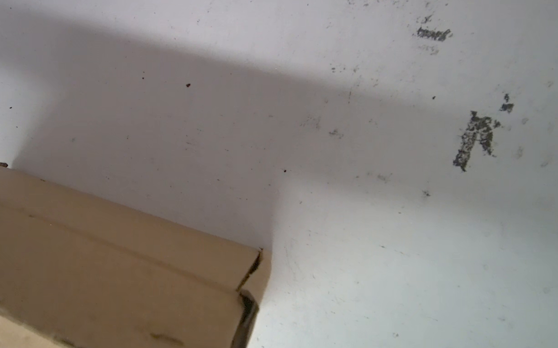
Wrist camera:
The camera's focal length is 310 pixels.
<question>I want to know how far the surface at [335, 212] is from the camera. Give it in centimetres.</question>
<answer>approx. 27.3 cm</answer>
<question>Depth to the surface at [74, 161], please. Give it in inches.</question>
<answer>approx. 11.0 in</answer>
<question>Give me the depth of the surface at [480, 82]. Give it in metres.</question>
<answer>approx. 0.297 m</answer>
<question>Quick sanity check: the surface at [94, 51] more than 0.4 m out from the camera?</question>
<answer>no</answer>
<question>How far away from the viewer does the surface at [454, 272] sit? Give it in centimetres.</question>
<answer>approx. 26.4 cm</answer>
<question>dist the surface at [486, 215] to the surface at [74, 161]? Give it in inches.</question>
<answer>approx. 14.4 in</answer>
